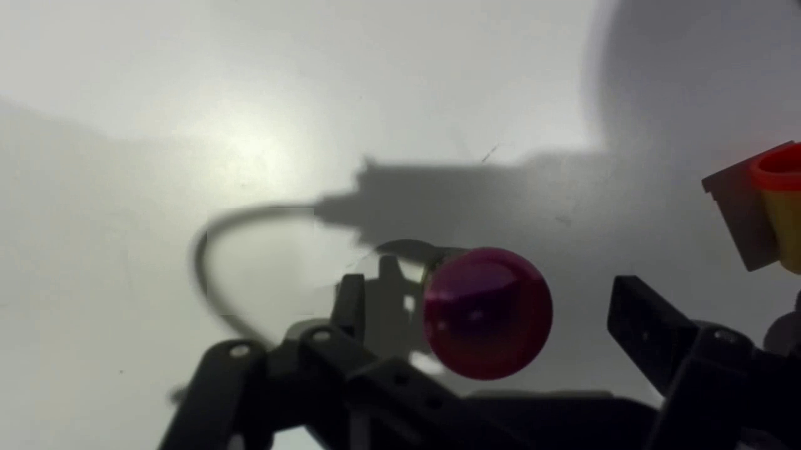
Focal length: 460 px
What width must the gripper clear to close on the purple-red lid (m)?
0.052 metres
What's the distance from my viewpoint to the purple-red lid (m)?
0.184 metres
